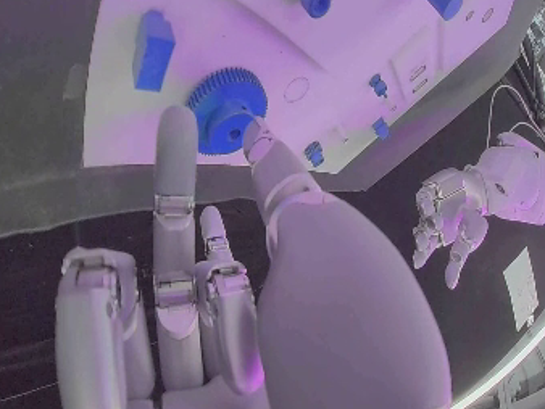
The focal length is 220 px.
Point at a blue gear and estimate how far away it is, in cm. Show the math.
Location: (226, 100)
Endpoints: (219, 71), (238, 148)
Size in the image = √((238 − 219)² + (148 − 71)²) = 79 px
Physical size ≈ 4.6 cm
Depth = focal length × physical size / size in the image = 220 × 4.6 / 79 = 12.8 cm
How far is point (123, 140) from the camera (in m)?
0.121
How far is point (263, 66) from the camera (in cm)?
13.3
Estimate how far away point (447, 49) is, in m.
0.179
